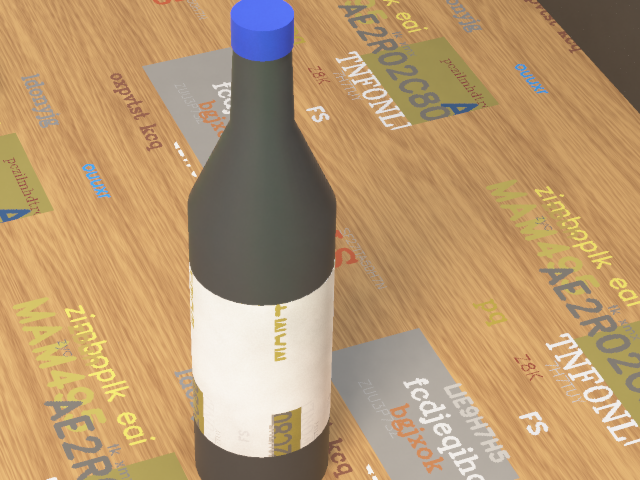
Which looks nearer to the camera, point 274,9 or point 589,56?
point 274,9

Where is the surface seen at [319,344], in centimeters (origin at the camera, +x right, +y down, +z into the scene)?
(0.0, 5.5, 103.7)

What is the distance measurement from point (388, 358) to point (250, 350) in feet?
0.616

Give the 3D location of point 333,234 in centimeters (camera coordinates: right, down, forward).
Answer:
(0.7, -0.3, 100.5)

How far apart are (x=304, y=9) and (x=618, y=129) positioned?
10.34 inches

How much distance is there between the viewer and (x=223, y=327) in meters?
1.015

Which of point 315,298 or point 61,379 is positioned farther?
point 61,379

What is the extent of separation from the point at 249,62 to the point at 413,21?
0.553 meters

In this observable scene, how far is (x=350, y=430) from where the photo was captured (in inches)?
44.97

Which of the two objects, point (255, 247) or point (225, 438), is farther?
point (225, 438)

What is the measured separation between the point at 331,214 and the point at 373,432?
0.634 feet

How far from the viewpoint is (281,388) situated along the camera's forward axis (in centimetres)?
103.8

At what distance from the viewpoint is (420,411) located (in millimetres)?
1155

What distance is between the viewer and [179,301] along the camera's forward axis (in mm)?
1225

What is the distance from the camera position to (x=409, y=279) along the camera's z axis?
4.086 feet

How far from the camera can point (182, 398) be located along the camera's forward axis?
116.0 cm

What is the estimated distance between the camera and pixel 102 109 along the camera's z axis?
137.8 cm
